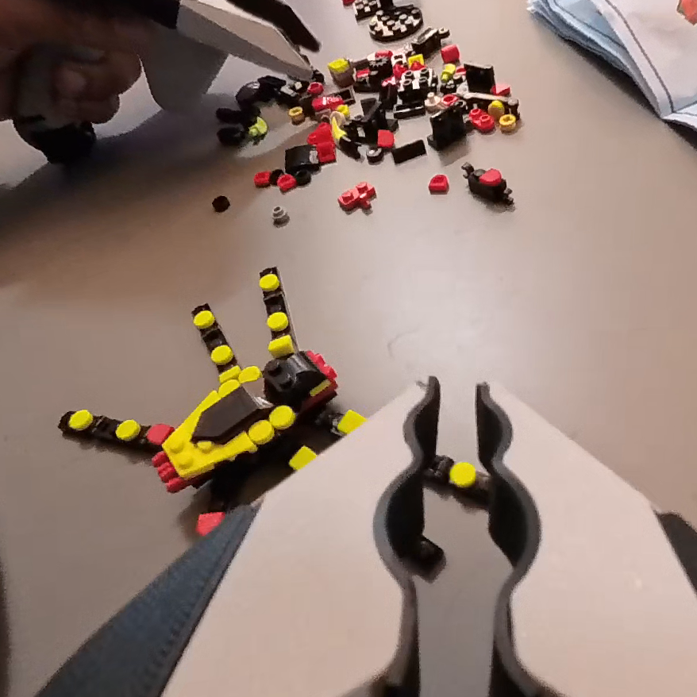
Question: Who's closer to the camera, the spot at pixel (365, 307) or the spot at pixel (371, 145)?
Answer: the spot at pixel (365, 307)

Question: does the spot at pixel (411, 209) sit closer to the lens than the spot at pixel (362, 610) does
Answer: no

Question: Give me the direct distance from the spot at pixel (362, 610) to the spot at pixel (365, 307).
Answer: 19.3 centimeters

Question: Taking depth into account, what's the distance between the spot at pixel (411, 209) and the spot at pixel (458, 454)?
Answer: 13.0 centimeters

